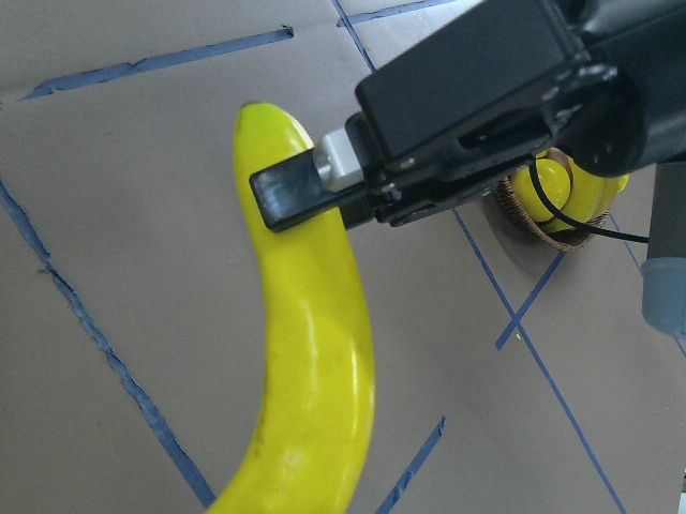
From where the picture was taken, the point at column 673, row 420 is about 30.8 inches away.
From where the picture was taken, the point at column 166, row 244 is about 13.8 inches away.
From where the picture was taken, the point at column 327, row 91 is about 19.6 inches away.
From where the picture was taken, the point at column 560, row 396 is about 23.8 inches away.
